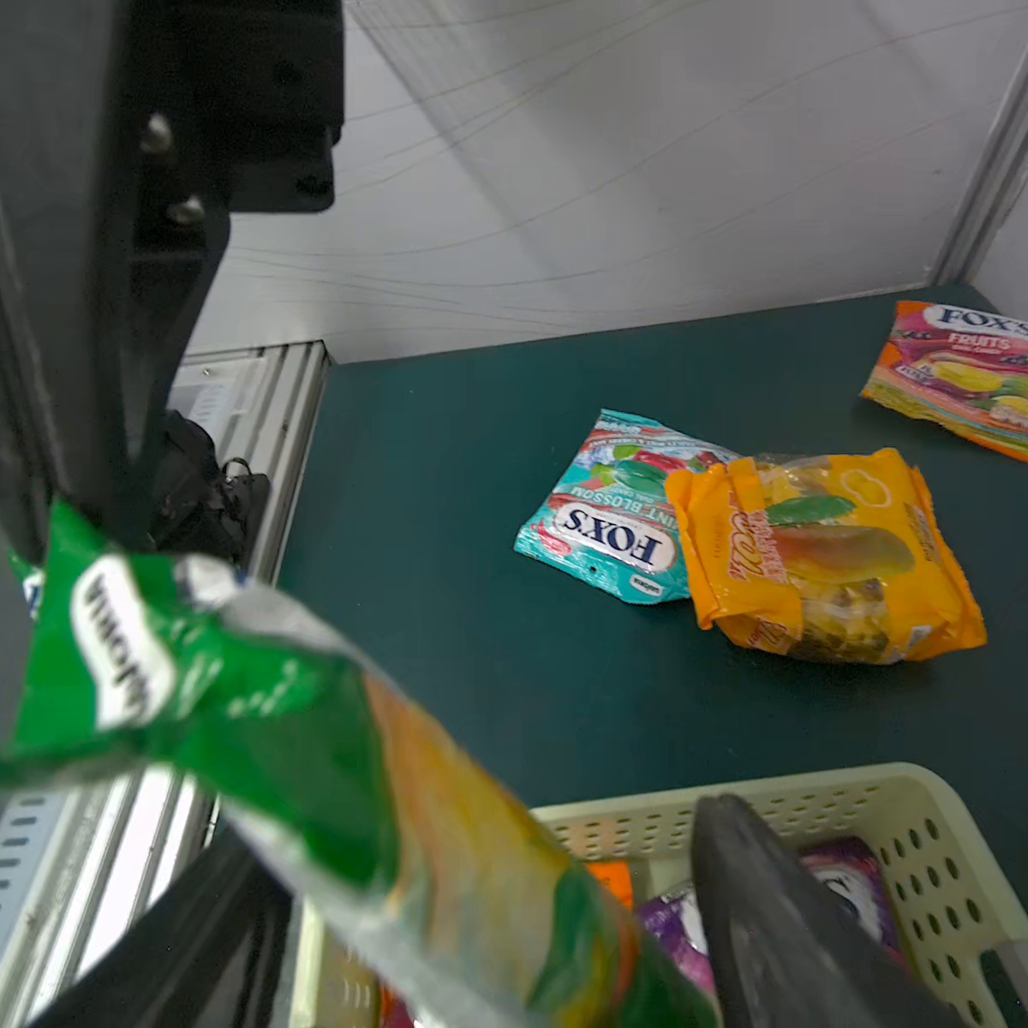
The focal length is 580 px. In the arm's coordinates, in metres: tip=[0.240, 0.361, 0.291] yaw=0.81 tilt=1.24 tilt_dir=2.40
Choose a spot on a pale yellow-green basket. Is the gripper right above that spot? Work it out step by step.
Pale yellow-green basket: pixel (802, 794)
Where the gripper would land: (516, 1018)
Gap right in the picture ≈ 0.141 m
Gap up in the picture ≈ 0.071 m
Picture right, in the arm's axes = (cos(yaw), sin(yaw)) = (cos(0.81), sin(0.81)) = (0.689, 0.724)
Picture up, in the arm's axes = (-sin(yaw), cos(yaw)) = (-0.724, 0.689)
Move = gap right × picture right + gap up × picture up = 0.141 × (0.689, 0.724) + 0.071 × (-0.724, 0.689) = (0.046, 0.151) m
New position = tip + move = (0.240, 0.361) + (0.046, 0.151) = (0.286, 0.512) m
Length of the move = √(0.046² + 0.151²) = 0.158 m
Lined up (within 0.02 m)? 0.158 ≥ 0.02, so no
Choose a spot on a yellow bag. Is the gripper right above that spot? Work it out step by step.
Yellow bag: pixel (827, 550)
Where the gripper would land: (516, 1018)
Gap right in the picture ≈ 0.217 m
Gap up in the picture ≈ 0.219 m
Picture right, in the arm's axes = (cos(yaw), sin(yaw)) = (cos(0.81), sin(0.81)) = (0.689, 0.724)
Picture up, in the arm's axes = (-sin(yaw), cos(yaw)) = (-0.724, 0.689)
Move = gap right × picture right + gap up × picture up = 0.217 × (0.689, 0.724) + 0.219 × (-0.724, 0.689) = (-0.009, 0.308) m
New position = tip + move = (0.240, 0.361) + (-0.009, 0.308) = (0.231, 0.669) m
Length of the move = √((-0.009)² + 0.308²) = 0.308 m
Lined up (within 0.02 m)? 0.308 ≥ 0.02, so no
